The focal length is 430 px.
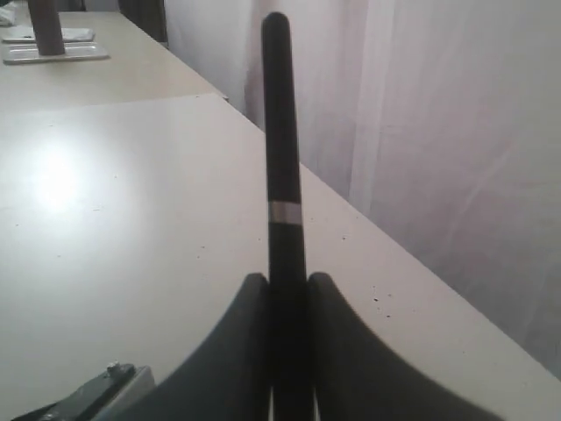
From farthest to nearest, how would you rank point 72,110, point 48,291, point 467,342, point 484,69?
point 72,110, point 484,69, point 48,291, point 467,342

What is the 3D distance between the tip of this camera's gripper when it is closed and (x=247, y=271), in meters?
0.31

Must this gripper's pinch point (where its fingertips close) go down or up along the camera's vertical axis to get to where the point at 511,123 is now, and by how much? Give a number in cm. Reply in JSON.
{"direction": "up", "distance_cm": 10.5}

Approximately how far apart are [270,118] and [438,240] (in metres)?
0.52

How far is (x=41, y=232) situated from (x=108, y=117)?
0.37 meters

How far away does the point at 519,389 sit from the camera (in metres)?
0.32

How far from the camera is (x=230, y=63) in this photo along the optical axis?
1.23 m

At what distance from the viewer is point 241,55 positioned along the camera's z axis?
114.1cm

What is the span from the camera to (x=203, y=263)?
17.23 inches

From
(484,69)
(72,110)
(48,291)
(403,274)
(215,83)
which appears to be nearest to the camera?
(48,291)

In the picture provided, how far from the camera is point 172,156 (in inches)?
25.83

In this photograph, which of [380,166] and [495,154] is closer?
[495,154]

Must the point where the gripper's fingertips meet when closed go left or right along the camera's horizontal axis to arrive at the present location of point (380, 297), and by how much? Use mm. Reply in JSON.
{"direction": "right", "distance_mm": 93}

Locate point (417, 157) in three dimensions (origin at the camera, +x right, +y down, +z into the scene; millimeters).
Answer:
(188, -47, 590)

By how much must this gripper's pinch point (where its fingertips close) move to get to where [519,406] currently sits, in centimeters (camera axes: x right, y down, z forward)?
(17.0, 12.0, 19.1)

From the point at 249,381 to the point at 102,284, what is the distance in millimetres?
373

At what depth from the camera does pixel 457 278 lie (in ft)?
1.85

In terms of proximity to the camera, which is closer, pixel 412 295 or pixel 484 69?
pixel 412 295

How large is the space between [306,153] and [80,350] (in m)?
0.62

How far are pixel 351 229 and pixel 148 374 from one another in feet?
1.11

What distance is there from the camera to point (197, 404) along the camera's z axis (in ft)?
0.21

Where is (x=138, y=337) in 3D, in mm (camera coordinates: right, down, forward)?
(-114, 118, 354)

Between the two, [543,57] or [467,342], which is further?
[543,57]

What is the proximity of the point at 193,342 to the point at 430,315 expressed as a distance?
0.680 feet

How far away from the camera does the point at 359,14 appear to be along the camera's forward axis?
25.53 inches

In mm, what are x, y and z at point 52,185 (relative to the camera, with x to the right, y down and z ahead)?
(-295, -9, 566)

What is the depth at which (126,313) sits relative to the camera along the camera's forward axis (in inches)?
14.76
